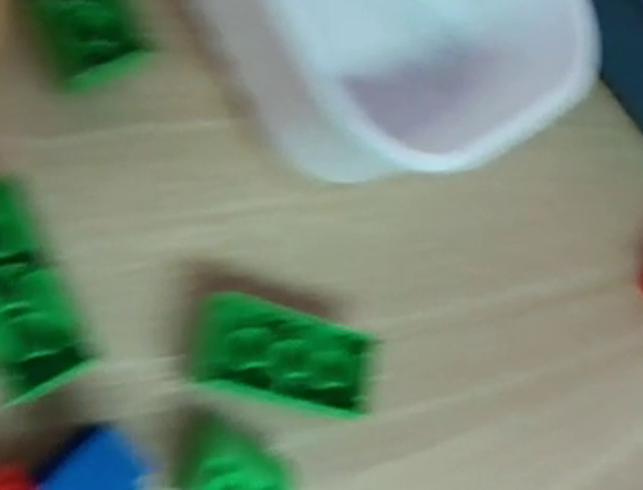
how far away is pixel <99, 91> from the camera in this shot
Measure in cm. Format: JSON
Answer: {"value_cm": 27.5}
I want to know how far pixel <492, 290> is from the camera. Measure in cm. Format: JSON
Answer: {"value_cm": 35.7}
Give me the difference in range between pixel <422, 443> and pixel <326, 131>, the first being farther. Measure in cm. Format: JSON
Answer: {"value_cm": 4.9}
